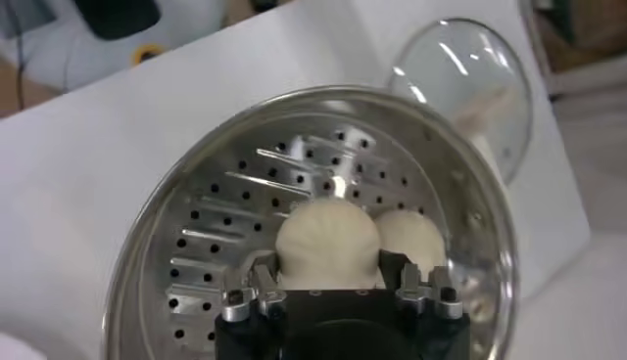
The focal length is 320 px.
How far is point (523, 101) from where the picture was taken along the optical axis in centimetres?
55.5

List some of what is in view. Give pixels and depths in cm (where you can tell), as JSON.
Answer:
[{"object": "held baozi", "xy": [327, 238]}, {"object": "perforated tray", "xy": [225, 245], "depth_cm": 25.5}]

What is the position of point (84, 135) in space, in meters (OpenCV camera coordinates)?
(-0.251, -0.055, 0.347)

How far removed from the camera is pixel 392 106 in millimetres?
236

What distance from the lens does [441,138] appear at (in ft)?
0.83

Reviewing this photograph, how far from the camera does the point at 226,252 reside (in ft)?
0.84

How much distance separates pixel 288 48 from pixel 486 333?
0.38m

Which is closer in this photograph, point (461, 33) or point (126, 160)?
point (126, 160)

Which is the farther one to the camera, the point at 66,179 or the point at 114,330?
the point at 66,179

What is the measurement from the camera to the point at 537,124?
1.867 ft

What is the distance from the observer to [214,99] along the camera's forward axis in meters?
0.39

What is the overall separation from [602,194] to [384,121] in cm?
76.6

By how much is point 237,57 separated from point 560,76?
120.9 centimetres

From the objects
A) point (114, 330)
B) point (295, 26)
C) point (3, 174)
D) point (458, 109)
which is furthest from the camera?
point (458, 109)

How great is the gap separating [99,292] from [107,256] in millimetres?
41

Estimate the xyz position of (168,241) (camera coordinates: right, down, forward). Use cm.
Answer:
(-10.9, 4.1, 23.7)

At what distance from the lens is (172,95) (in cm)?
37.6

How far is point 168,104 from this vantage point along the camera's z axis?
37.5cm
